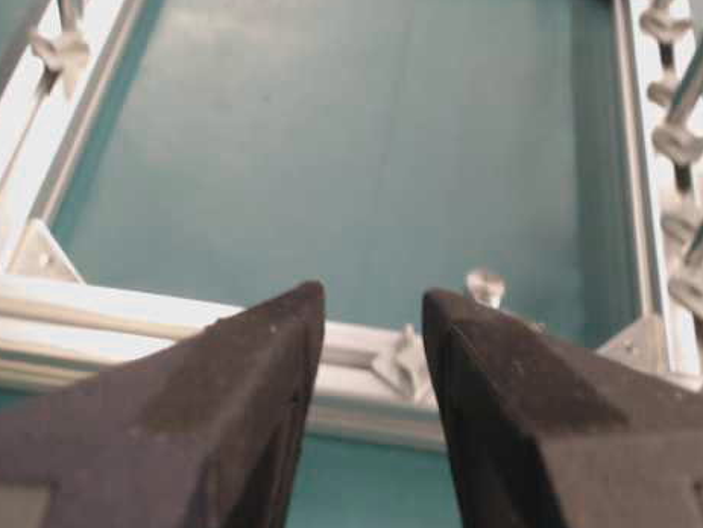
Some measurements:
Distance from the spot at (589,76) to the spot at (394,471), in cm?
24.9 centimeters.
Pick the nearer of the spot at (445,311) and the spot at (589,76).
The spot at (445,311).
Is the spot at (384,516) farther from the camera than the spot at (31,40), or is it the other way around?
The spot at (31,40).
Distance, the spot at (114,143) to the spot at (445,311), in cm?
31.8 centimeters.
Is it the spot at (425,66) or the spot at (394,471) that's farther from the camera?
The spot at (425,66).
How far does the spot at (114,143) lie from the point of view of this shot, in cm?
42.6 centimeters.
